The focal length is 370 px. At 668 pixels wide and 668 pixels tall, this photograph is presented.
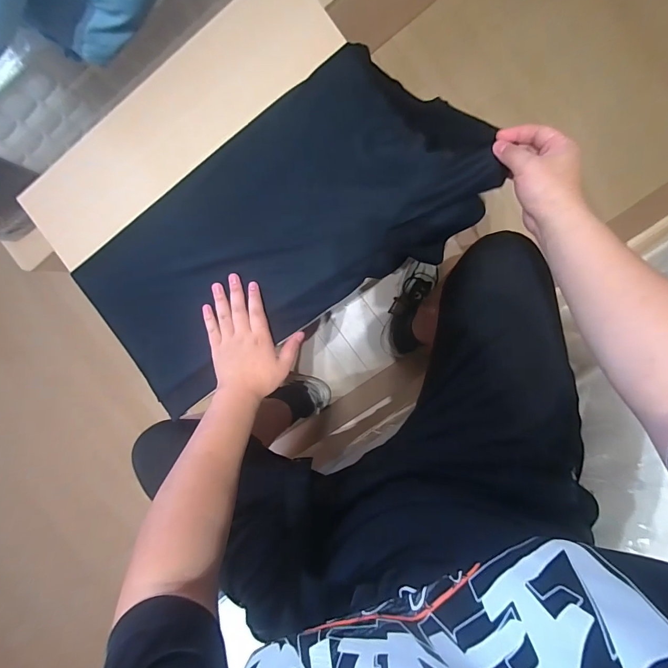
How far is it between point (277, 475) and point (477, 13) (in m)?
1.174

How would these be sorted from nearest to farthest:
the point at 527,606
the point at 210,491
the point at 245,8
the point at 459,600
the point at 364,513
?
1. the point at 527,606
2. the point at 459,600
3. the point at 210,491
4. the point at 364,513
5. the point at 245,8

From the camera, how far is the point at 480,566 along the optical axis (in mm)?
265

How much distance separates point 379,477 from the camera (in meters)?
0.471

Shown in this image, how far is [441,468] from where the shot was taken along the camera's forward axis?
44.6 cm

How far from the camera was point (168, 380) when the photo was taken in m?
0.524

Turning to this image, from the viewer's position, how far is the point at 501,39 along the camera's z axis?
94.9cm

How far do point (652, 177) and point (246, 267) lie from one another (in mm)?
1036

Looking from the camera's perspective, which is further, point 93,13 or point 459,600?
point 93,13

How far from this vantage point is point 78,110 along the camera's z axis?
2.013 feet

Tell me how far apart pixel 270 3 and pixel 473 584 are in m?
0.672

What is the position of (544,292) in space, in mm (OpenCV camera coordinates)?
(258, -51, 459)

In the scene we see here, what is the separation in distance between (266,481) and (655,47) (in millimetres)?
1396

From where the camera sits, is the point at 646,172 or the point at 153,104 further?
the point at 646,172

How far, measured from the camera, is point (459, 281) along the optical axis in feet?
1.739

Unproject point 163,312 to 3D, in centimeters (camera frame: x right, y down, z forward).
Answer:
(-24.4, -3.1, 51.3)

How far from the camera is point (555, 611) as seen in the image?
211 mm

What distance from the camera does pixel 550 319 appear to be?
17.97 inches

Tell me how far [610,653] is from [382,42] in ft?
3.672

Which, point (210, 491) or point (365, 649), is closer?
point (365, 649)

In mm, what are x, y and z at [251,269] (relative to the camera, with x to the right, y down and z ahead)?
(-115, -89, 502)

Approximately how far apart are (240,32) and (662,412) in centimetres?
64.4

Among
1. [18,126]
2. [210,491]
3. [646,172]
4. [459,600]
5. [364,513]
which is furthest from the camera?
[646,172]
